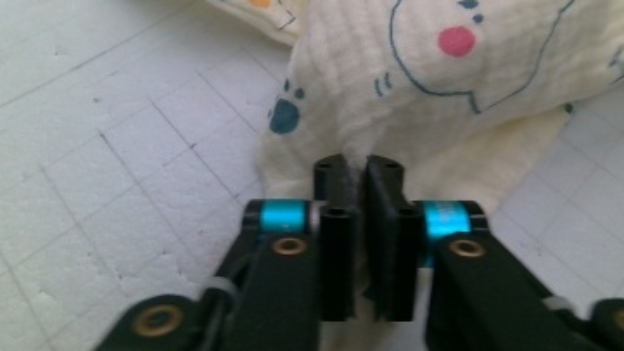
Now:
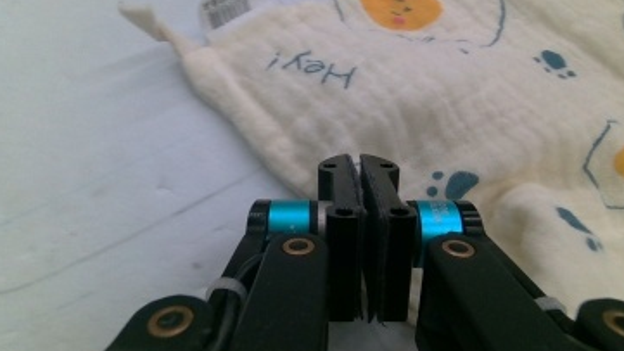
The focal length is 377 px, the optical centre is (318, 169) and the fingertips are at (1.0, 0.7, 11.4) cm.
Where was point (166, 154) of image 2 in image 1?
[59, 29]
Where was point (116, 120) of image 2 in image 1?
[6, 9]
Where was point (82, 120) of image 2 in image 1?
out of view
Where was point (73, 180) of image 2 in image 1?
out of view
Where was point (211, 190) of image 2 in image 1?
[102, 50]
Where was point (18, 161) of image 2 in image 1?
out of view
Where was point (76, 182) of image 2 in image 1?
out of view
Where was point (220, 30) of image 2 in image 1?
out of view
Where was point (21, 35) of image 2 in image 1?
out of view
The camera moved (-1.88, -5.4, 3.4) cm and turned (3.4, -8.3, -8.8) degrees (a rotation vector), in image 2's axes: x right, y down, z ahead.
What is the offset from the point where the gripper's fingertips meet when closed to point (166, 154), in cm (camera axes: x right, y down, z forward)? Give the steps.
Match in image 1: (59, 29)
Lens distortion: small
Corrected for the turn = (59, 29) rotated by (-3.4, 8.3, 8.8) degrees = (156, 33)
Shift in y = 33 - 154 = -121 px
Pixels from centre = 33 - 169 = -136 px
Depth = (focal length * move down - pixels from centre * move ahead) / shift = (377 * (-5.4) - (-136) * 3.4) / (-121) = (-2035.8 - (-462.4)) / (-121) = -1573.4 / (-121) = 13.0 cm
Right of the camera = (x - centre x) * depth / focal length = (166 - 318) * 13.0 / 377 = -5.2 cm
Down from the camera = (y - centre y) * depth / focal length = (154 - 169) * 13.0 / 377 = -0.5 cm
Offset = (right, down, depth) - fingertips = (-5.2, -0.5, 13.0) - (1.0, 0.7, 11.4) = (-6.2, -1.2, 1.6) cm
Between the fingers? no
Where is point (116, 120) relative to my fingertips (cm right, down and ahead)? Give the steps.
Match in image 1: (6, 9)
Lens distortion: small
Corrected for the turn = (6, 9) rotated by (-3.4, 8.3, 8.8) degrees = (117, 12)
Shift in y = 12 - 120 = -108 px
Pixels from centre = 12 - 169 = -157 px
Depth = (focal length * move down - pixels from centre * move ahead) / shift = (377 * (-5.4) - (-157) * 3.4) / (-108) = (-2035.8 - (-533.8)) / (-108) = -1502 / (-108) = 13.9 cm
Right of the camera = (x - centre x) * depth / focal length = (116 - 318) * 13.9 / 377 = -7.4 cm
Down from the camera = (y - centre y) * depth / focal length = (120 - 169) * 13.9 / 377 = -1.8 cm
Offset = (right, down, depth) - fingertips = (-7.4, -1.8, 13.9) - (1.0, 0.7, 11.4) = (-8.4, -2.5, 2.5) cm
Between the fingers? no
